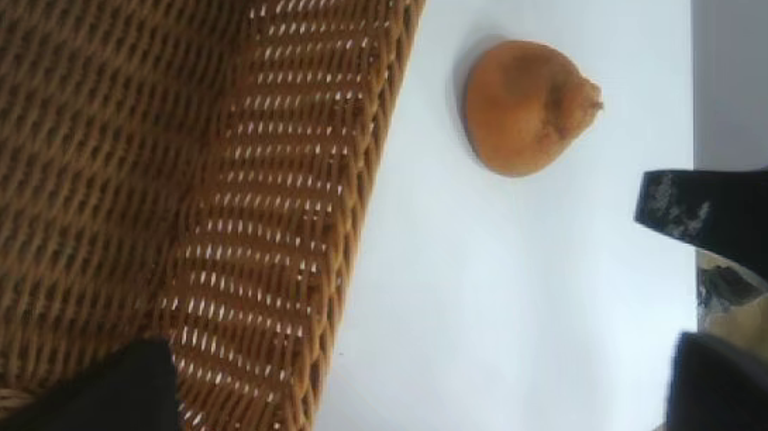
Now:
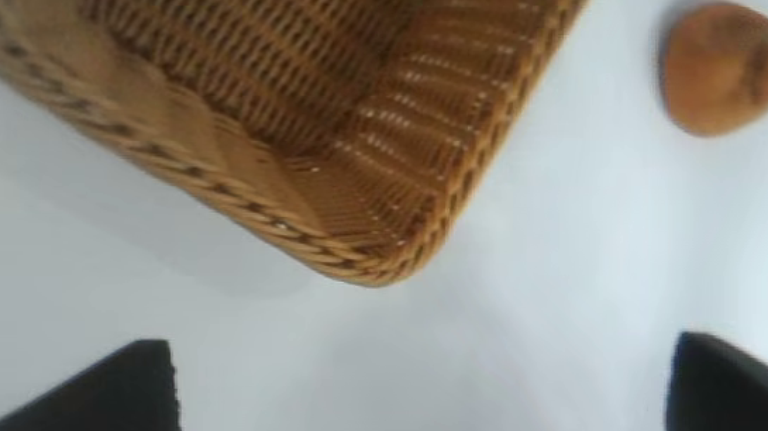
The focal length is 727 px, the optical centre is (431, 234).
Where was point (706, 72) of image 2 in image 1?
[511, 121]
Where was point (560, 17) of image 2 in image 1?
[364, 157]
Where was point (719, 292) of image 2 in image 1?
[574, 310]
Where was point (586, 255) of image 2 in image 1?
[447, 332]
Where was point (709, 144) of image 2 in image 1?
[527, 183]
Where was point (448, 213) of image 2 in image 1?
[304, 419]
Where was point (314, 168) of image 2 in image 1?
hidden
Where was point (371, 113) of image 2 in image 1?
[176, 303]
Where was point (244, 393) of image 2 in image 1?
out of view
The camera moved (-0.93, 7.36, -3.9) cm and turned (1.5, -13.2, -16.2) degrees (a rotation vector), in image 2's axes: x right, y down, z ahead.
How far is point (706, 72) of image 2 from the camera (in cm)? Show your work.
In image 1: (511, 121)
Lens distortion: small
Corrected for the turn = (511, 121) rotated by (-1.5, 13.2, 16.2) degrees = (713, 187)
Disparity in y = 187 − 72 = 115 px
Pixels from centre = 187 − 234 = -47 px
Depth = (focal length × move down − pixels from centre × move ahead) / disparity = (727 × 7.36 − (-47) × (-3.9)) / 115 = (5350.72 − 183.3) / 115 = 5167.42 / 115 = 44.9 cm
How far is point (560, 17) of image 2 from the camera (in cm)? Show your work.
In image 1: (364, 157)
Lens distortion: small
Corrected for the turn = (364, 157) rotated by (-1.5, 13.2, 16.2) degrees = (552, 183)
Disparity in y = 183 − 17 = 166 px
Pixels from centre = 183 − 234 = -51 px
Depth = (focal length × move down − pixels from centre × move ahead) / disparity = (727 × 7.36 − (-51) × (-3.9)) / 166 = (5350.72 − 198.9) / 166 = 5151.82 / 166 = 31.0 cm
